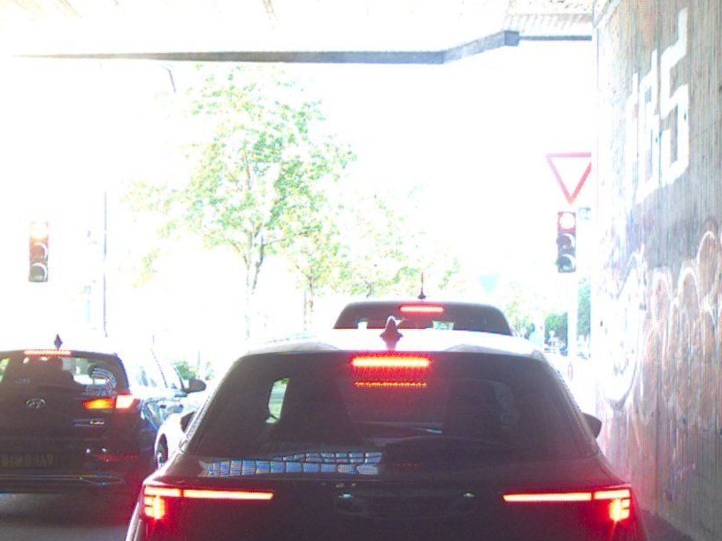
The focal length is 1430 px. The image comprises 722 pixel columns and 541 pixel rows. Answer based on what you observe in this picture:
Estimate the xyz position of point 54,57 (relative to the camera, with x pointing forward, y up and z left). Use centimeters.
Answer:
(1777, 246, 371)

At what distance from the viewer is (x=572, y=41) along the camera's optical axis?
662 inches

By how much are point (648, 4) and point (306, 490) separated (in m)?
9.26

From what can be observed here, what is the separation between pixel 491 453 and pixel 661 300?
782cm

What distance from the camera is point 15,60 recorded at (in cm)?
1786

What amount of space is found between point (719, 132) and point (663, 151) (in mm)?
2133

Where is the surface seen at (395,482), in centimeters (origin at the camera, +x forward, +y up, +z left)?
(422, -60, -10)

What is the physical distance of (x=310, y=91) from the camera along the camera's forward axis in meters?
58.9

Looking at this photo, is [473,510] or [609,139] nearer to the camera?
[473,510]

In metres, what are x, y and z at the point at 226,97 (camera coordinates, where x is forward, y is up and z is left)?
(55.19, 6.25, 5.09)

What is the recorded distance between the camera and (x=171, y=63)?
1786 cm

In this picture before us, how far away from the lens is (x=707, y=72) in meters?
10.2

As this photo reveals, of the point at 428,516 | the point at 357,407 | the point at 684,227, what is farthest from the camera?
the point at 684,227

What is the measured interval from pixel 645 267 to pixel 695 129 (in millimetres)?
2300

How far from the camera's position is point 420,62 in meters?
17.7

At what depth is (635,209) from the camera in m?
13.2

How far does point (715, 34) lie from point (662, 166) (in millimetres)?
2139

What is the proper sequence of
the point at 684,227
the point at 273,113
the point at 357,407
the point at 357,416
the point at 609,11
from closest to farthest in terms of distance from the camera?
1. the point at 357,407
2. the point at 357,416
3. the point at 684,227
4. the point at 609,11
5. the point at 273,113

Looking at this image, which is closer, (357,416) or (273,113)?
(357,416)

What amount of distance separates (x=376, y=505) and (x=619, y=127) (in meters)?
10.6

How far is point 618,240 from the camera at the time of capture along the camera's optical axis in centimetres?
1427

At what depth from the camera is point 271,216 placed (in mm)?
57216

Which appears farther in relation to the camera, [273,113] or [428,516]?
[273,113]
